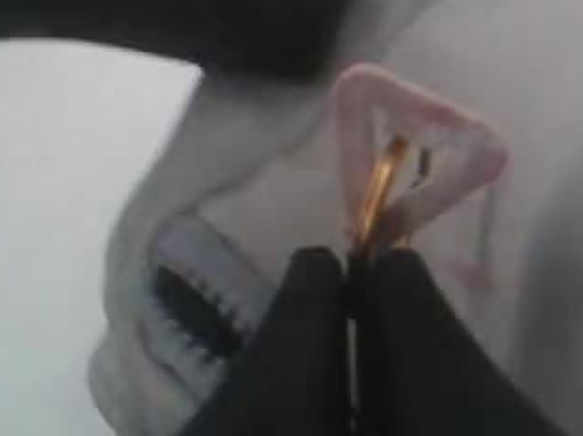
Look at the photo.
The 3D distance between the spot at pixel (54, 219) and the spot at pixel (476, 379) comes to 35.8 cm.
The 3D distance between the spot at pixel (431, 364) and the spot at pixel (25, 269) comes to 35.5 cm.
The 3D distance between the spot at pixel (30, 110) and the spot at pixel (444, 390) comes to 40.5 cm.
